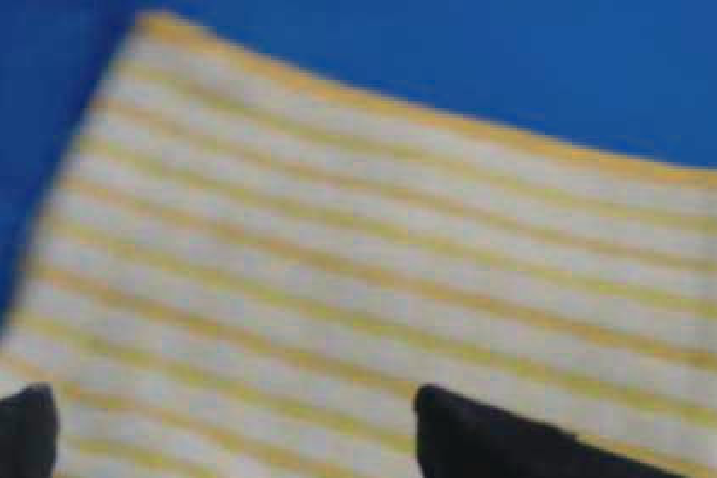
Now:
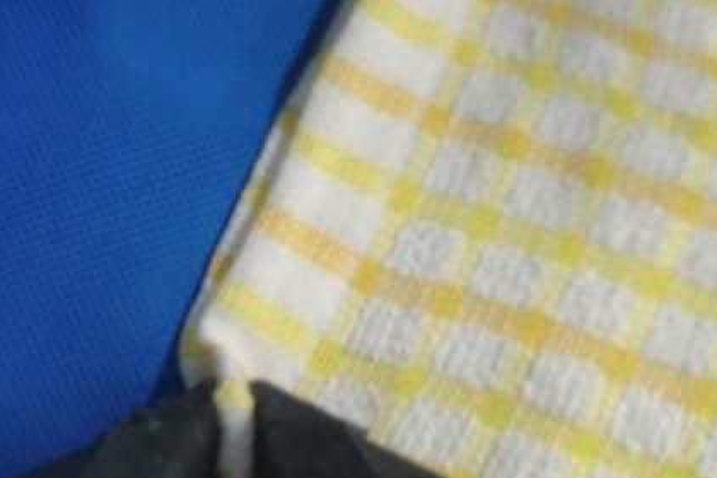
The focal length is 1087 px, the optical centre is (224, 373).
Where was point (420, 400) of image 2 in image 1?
[79, 375]
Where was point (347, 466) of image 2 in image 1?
on the gripper
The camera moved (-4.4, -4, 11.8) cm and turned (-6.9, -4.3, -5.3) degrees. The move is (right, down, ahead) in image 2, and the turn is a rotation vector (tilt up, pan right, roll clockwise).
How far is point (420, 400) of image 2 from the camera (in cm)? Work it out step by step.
In image 1: (79, 375)
Lens distortion: small
Without the rotation = (79, 375) rotated by (6.9, 4.3, 5.3) degrees = (167, 234)
Parallax in x = 167 − 420 = -253 px
Pixels from centre = 167 − 224 = -57 px
Depth = (focal length × move right − pixels from centre × move ahead) / parallax = (1087 × (-4.4) − (-57) × 11.8) / (-253) = (-4782.8 − (-672.6)) / (-253) = -4110.2 / (-253) = 16.2 cm
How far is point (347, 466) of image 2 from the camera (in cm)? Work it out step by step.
In image 1: it moves with the camera, so can't triangulate
Depth by eye ≈ 11.8 cm
